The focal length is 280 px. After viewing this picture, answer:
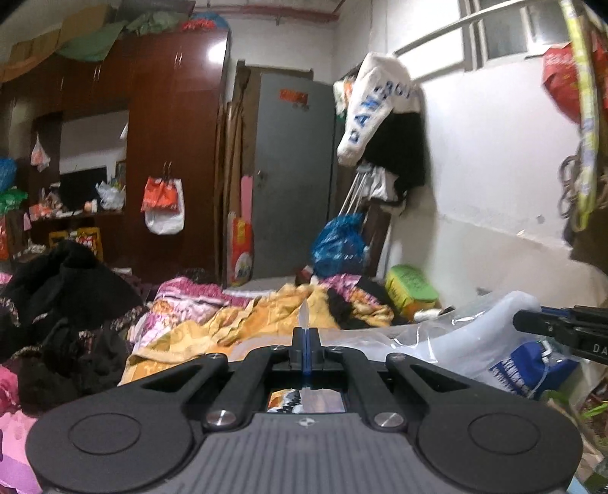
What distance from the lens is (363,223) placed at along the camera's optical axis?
71.12 inches

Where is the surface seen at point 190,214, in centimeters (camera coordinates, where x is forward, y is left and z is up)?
(215.4, 93.1, 45.6)

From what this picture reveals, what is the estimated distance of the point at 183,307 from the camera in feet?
3.492

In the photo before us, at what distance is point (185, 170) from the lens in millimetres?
2025

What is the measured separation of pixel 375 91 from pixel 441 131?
37.3cm

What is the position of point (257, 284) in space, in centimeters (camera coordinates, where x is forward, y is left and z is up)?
(264.0, 44.3, -13.1)

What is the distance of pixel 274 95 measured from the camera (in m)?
2.235

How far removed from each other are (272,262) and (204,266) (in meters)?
0.699

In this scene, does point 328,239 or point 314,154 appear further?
point 314,154

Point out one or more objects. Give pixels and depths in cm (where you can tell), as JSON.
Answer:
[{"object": "orange blanket", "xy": [236, 323], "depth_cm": 109.0}, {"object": "clear plastic bag", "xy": [471, 334]}]

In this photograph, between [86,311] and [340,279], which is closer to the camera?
[86,311]

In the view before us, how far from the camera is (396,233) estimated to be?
1567mm

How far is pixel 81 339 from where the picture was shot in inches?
28.66

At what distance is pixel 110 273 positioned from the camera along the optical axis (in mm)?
1081

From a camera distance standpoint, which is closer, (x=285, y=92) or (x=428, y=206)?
(x=428, y=206)

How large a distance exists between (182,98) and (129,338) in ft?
6.206

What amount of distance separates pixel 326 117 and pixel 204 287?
207.7 cm

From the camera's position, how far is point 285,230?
2.701 m
